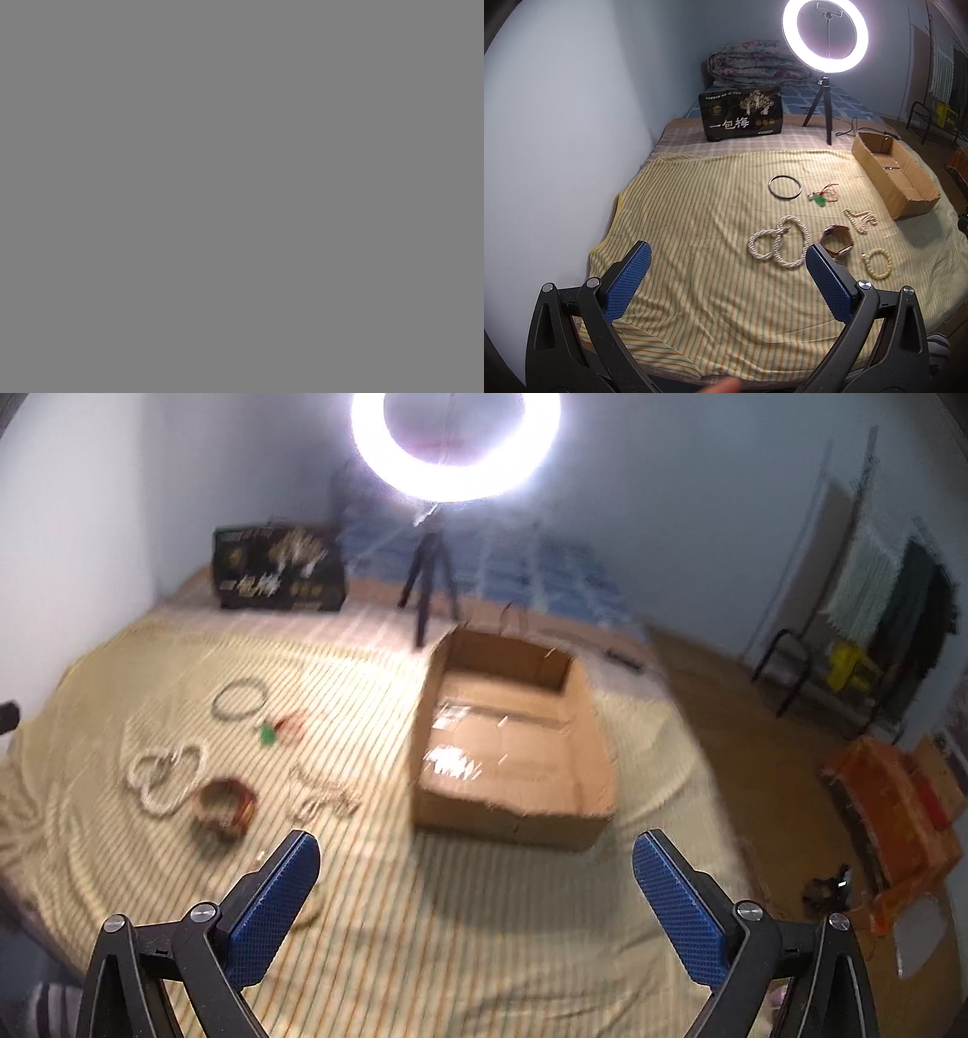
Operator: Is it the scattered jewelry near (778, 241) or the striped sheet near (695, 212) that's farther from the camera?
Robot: I'd go with the striped sheet.
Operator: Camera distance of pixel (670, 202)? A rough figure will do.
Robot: Approximately 37 centimetres.
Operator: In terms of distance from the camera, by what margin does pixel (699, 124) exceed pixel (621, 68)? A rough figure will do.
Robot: Something like 28 centimetres.
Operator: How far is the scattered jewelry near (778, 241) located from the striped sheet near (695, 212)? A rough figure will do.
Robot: Roughly 16 centimetres.
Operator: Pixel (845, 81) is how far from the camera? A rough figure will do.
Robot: Close to 133 centimetres.
